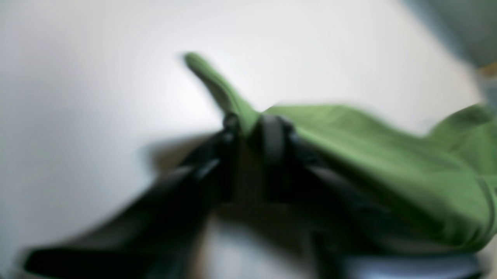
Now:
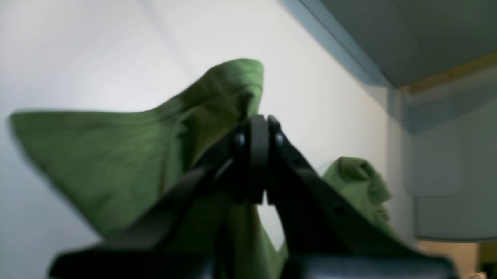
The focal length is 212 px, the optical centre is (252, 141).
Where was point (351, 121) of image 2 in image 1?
[443, 88]
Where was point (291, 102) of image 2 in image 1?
[395, 61]
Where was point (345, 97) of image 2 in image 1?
[436, 67]
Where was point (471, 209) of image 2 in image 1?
out of view
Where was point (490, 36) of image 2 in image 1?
out of view
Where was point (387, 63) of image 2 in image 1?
[473, 42]
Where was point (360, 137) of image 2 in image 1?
[452, 104]
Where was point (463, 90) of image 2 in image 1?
out of view
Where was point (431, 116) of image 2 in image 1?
out of view
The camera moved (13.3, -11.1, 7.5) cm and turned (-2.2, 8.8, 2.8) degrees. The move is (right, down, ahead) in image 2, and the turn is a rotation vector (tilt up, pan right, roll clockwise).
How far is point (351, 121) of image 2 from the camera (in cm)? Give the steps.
Same point in image 1: (443, 88)
Lens distortion: small
Without the rotation = (443, 88) rotated by (2.2, -8.8, -2.8) degrees = (390, 78)
Disparity in y = 78 - 121 = -43 px
Pixels from centre = 78 - 141 = -63 px
Depth = (focal length × move down - pixels from centre × move ahead) / disparity = (212 × (-11.1) - (-63) × 7.5) / (-43) = (-2353.2 - (-472.5)) / (-43) = -1880.7 / (-43) = 43.7 cm
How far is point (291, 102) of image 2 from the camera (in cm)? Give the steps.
Same point in image 1: (395, 61)
Lens distortion: small
Without the rotation = (395, 61) rotated by (2.2, -8.8, -2.8) degrees = (350, 53)
Disparity in x = 350 - 291 = 59 px
Pixels from centre = 350 - 252 = 98 px
Depth = (focal length × move right - pixels from centre × move ahead) / disparity = (212 × 13.3 - 98 × 7.5) / 59 = (2819.6 - 735) / 59 = 2084.6 / 59 = 35.3 cm
